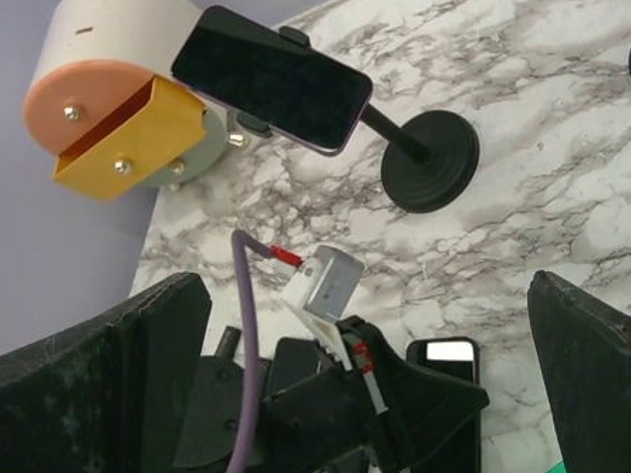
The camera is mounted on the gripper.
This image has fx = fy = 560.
Suppose the phone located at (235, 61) stays put and the gripper edges right from the camera's view. Does the gap between them shrink?
=> no
After a horizontal flip of this photo, the phone would be on which side of the gripper: left or right?
=> right
